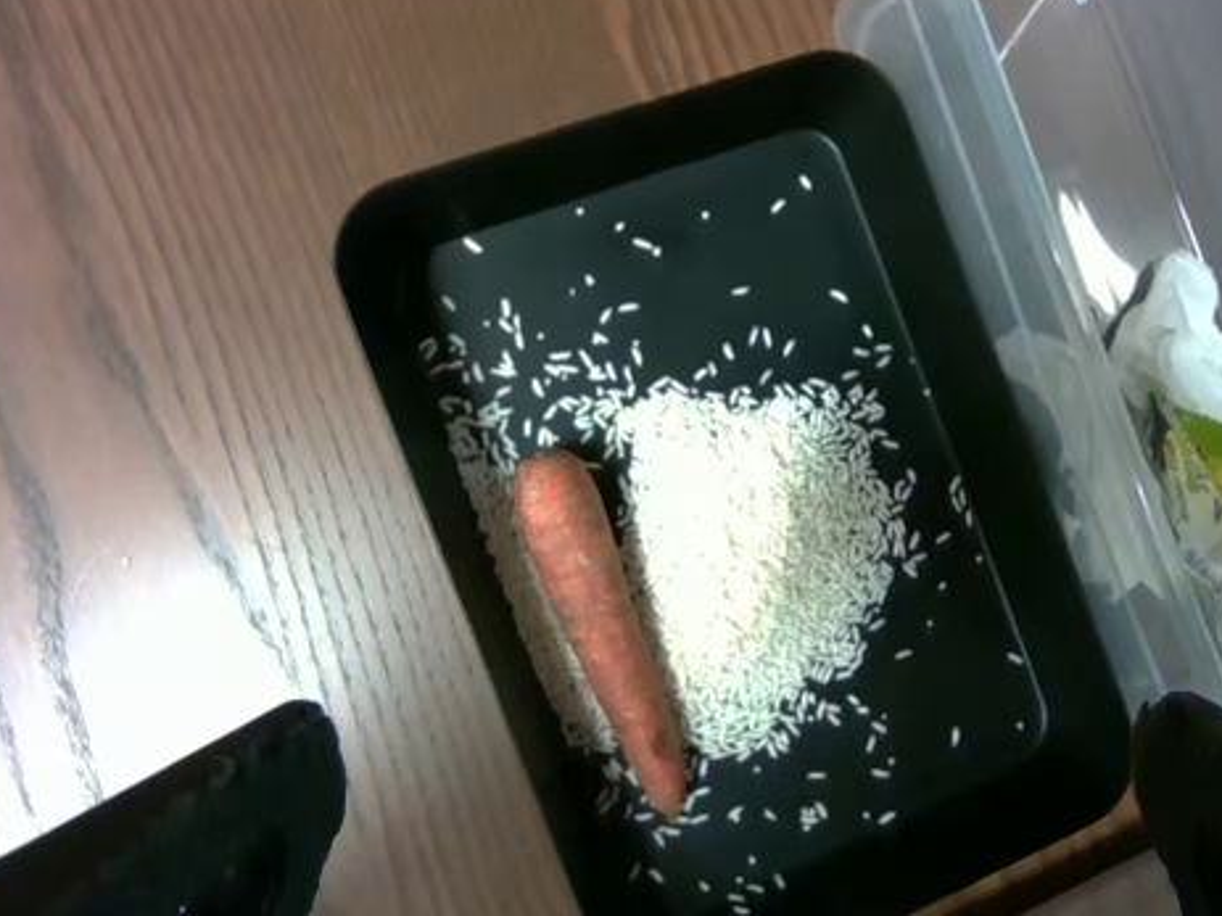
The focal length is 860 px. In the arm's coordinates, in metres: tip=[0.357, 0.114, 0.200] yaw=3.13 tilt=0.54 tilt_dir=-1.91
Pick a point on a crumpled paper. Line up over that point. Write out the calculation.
Crumpled paper: pixel (1202, 373)
Where the gripper would land: (617, 573)
Offset right in the image ≈ 0.207 m
Offset up in the image ≈ 0.072 m
Image right, in the arm's axes = (cos(yaw), sin(yaw)) = (cos(3.13), sin(3.13)) = (-1.000, 0.012)
Image up, in the arm's axes = (-sin(yaw), cos(yaw)) = (-0.012, -1.000)
Move = offset right × image right + offset up × image up = 0.207 × (-1.000, 0.012) + 0.072 × (-0.012, -1.000) = (-0.208, -0.070) m
Target = tip + move = (0.357, 0.114) + (-0.208, -0.070) = (0.149, 0.044) m
Distance to move = √((-0.208)² + (-0.070)²) = 0.219 m
Already lined up (within 0.02 m)? 0.219 ≥ 0.02, so no
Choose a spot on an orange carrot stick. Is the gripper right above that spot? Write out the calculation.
Orange carrot stick: pixel (608, 629)
Where the gripper would land: (617, 573)
Offset right in the image ≈ -0.003 m
Offset up in the image ≈ -0.017 m
Image right, in the arm's axes = (cos(yaw), sin(yaw)) = (cos(3.13), sin(3.13)) = (-1.000, 0.012)
Image up, in the arm's axes = (-sin(yaw), cos(yaw)) = (-0.012, -1.000)
Move = offset right × image right + offset up × image up = -0.003 × (-1.000, 0.012) + (-0.017) × (-0.012, -1.000) = (0.003, 0.017) m
Target = tip + move = (0.357, 0.114) + (0.003, 0.017) = (0.360, 0.131) m
Distance to move = √(0.003² + 0.017²) = 0.017 m
Lined up (within 0.02 m)? 0.017 < 0.02, so yes
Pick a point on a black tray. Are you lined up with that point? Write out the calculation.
Black tray: pixel (397, 241)
Where the gripper would land: (617, 573)
Offset right in the image ≈ -0.074 m
Offset up in the image ≈ 0.108 m
Image right, in the arm's axes = (cos(yaw), sin(yaw)) = (cos(3.13), sin(3.13)) = (-1.000, 0.012)
Image up, in the arm's axes = (-sin(yaw), cos(yaw)) = (-0.012, -1.000)
Move = offset right × image right + offset up × image up = -0.074 × (-1.000, 0.012) + 0.108 × (-0.012, -1.000) = (0.073, -0.109) m
Target = tip + move = (0.357, 0.114) + (0.073, -0.109) = (0.430, 0.005) m
Distance to move = √(0.073² + (-0.109)²) = 0.131 m
Lined up (within 0.02 m)? 0.131 ≥ 0.02, so no
